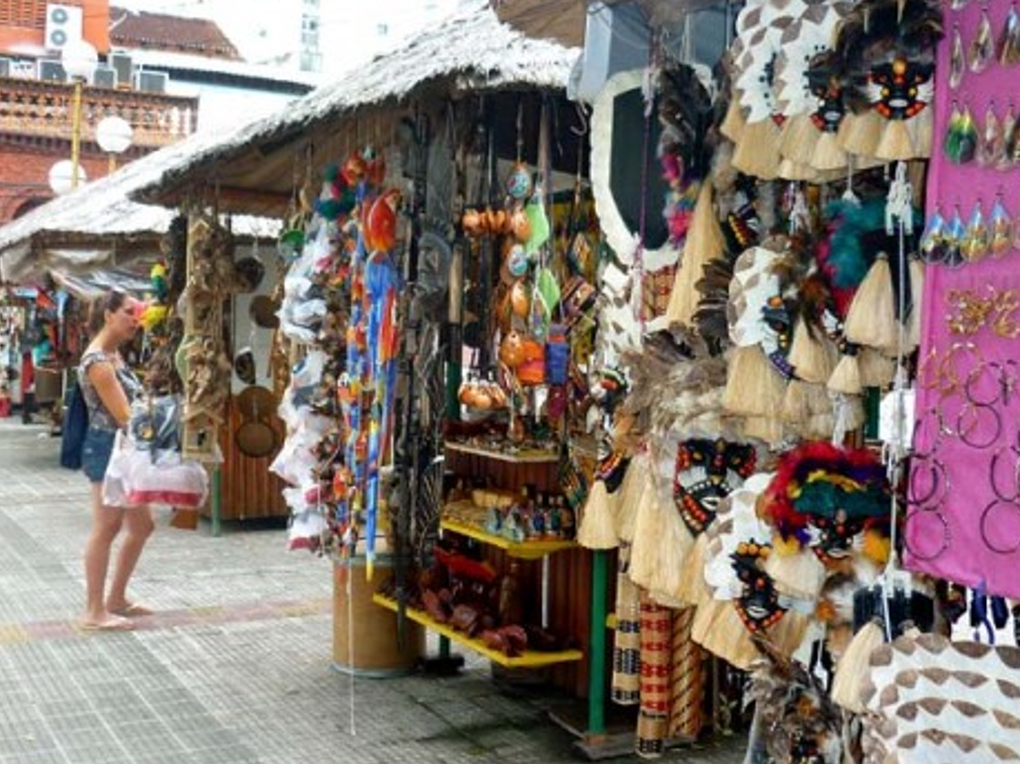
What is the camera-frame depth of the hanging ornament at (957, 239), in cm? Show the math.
Edge pixels: (958, 207), (953, 265)
Real size parallel to the image plane ≈ 11.5 cm
Size in the image = √((958 - 953)² + (265 - 207)²) = 58 px
Focal length ≈ 1220 px
Depth = focal length × real size / size in the image = 1220 × 11.5 / 58 = 241.9 cm
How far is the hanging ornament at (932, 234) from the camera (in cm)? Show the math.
Edge pixels: (932, 212), (933, 262)
Real size parallel to the image plane ≈ 9.9 cm
Size in the image = √((933 - 932)² + (262 - 212)²) = 50 px
Depth = focal length × real size / size in the image = 1220 × 9.9 / 50 = 241.6 cm
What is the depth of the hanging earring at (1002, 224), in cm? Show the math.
Edge pixels: (1000, 194), (1000, 254)
Real size parallel to the image plane ≈ 11.5 cm
Size in the image = 254 - 194 = 60 px
Depth = focal length × real size / size in the image = 1220 × 11.5 / 60 = 233.8 cm
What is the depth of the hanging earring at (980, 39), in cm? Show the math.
Edge pixels: (988, 15), (972, 72)
Real size parallel to the image plane ≈ 11.4 cm
Size in the image = √((988 - 972)² + (72 - 15)²) = 59 px
Depth = focal length × real size / size in the image = 1220 × 11.4 / 59 = 235.7 cm
